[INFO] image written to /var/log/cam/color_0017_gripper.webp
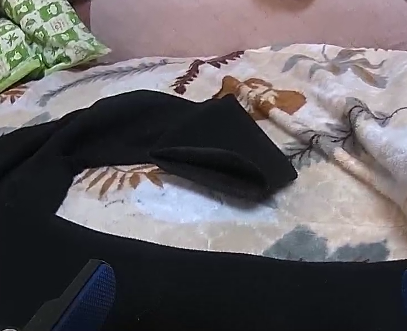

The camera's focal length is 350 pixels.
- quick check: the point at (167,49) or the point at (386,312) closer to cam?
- The point at (386,312).
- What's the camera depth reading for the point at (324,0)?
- About 0.523m.
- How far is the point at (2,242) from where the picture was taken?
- About 0.252m.
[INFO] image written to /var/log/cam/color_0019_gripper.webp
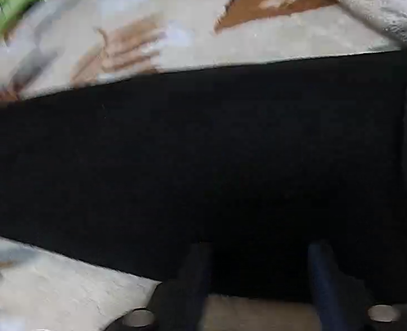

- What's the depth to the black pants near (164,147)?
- About 0.167m.
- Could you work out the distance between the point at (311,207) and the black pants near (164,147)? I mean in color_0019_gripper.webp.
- About 0.077m.
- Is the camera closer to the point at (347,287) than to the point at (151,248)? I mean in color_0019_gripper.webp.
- Yes.
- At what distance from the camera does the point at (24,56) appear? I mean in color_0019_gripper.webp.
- About 0.359m.
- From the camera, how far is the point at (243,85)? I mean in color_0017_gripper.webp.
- About 0.413m.
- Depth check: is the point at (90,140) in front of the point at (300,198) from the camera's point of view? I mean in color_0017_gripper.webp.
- No.
